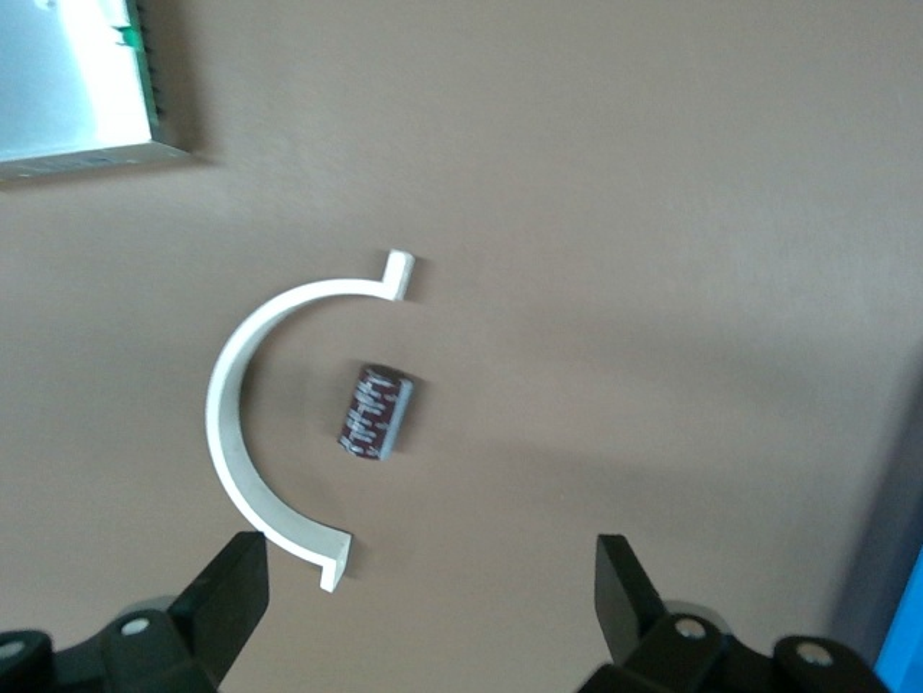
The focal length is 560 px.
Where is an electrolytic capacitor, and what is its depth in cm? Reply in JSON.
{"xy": [378, 413], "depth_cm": 29.8}
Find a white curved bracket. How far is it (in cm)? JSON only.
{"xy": [225, 425], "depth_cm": 31.9}
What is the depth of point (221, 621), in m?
0.124
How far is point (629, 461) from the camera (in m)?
0.324
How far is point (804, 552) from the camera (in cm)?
32.8
